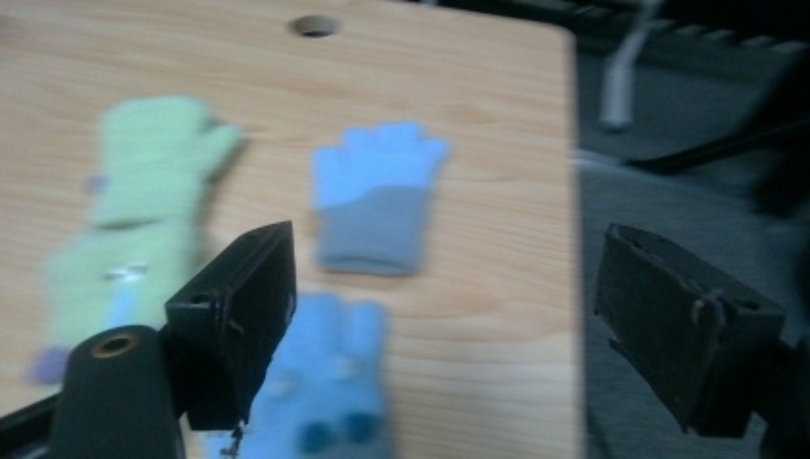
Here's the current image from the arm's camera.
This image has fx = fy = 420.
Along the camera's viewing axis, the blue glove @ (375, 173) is 0.266 metres out.
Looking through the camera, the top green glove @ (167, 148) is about 0.256 metres away.
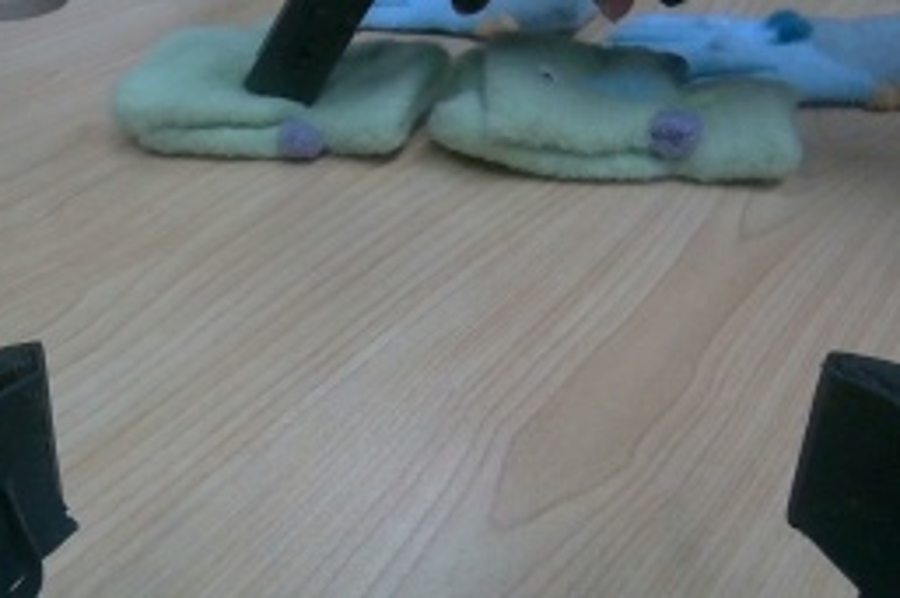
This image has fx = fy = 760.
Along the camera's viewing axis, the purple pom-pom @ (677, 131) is 0.232 metres out.
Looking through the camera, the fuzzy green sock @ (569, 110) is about 0.237 metres away.
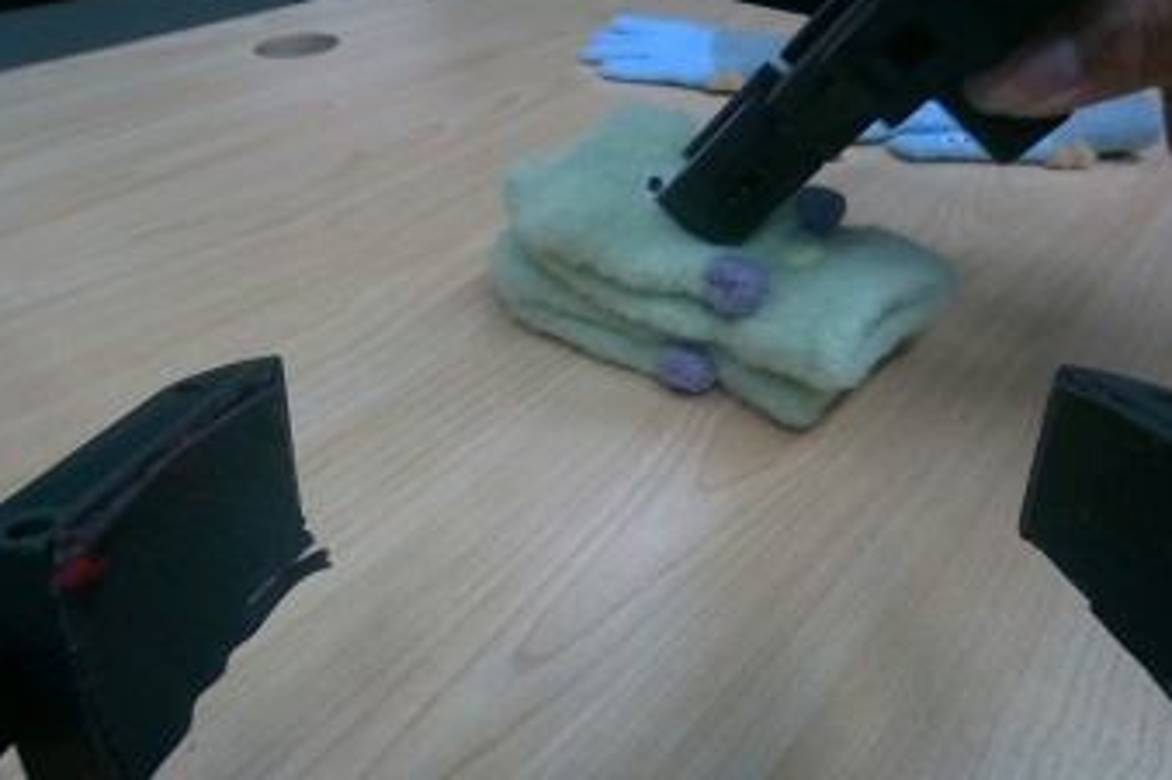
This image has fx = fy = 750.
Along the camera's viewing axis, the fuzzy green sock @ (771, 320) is 0.184 metres out.
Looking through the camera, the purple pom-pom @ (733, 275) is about 0.182 metres away.
